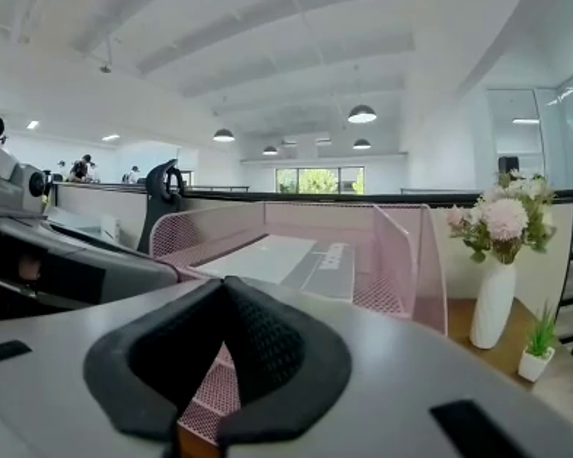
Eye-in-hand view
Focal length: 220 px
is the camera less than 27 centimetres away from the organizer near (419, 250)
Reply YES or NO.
NO
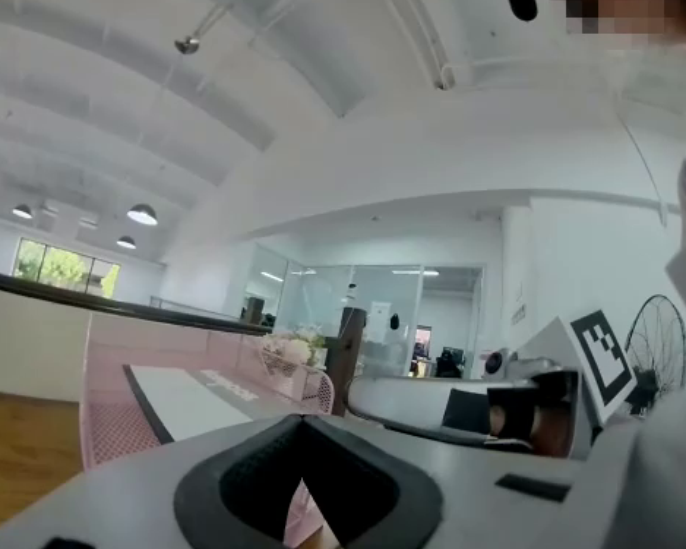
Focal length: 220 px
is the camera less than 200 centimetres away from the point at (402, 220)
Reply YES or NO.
NO
